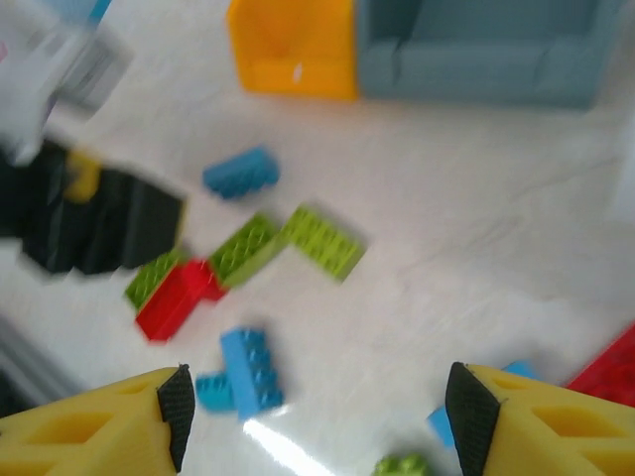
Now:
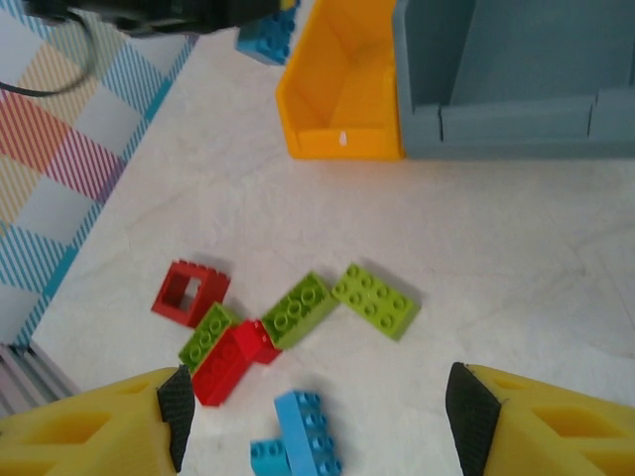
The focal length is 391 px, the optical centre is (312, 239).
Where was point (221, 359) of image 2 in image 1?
[168, 297]
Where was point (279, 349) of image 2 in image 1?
[226, 288]
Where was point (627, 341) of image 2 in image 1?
[547, 285]
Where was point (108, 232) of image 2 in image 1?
hidden
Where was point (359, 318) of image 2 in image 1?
[305, 259]
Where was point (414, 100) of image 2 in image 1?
[372, 33]
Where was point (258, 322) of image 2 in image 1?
[205, 262]
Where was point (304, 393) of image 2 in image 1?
[249, 329]
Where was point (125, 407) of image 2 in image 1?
on the gripper
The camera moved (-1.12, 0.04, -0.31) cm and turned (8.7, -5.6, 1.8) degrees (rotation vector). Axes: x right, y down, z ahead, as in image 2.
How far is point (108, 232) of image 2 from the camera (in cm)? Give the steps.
Match in image 1: hidden, so can't triangulate
Depth by eye ≈ 57.3 cm
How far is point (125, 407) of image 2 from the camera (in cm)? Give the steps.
Match in image 1: it moves with the camera, so can't triangulate
Depth by eye ≈ 7.0 cm
